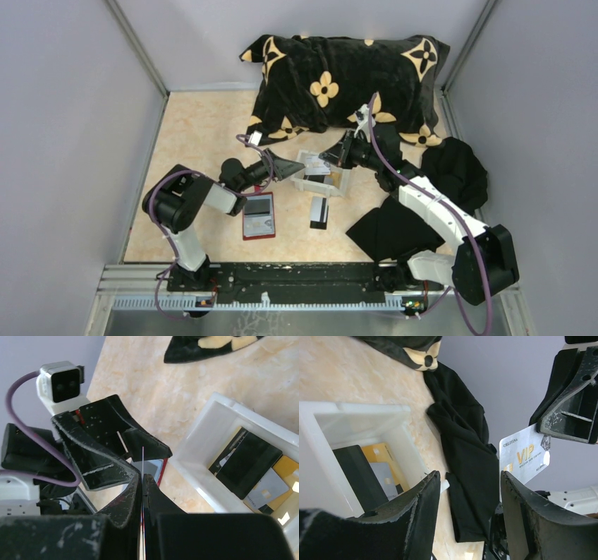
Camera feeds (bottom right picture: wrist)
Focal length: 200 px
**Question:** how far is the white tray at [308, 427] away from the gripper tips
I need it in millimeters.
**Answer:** 117 mm

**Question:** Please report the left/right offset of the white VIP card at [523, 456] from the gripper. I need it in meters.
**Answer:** right 0.05 m

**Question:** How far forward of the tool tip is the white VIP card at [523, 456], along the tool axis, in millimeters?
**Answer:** 25 mm

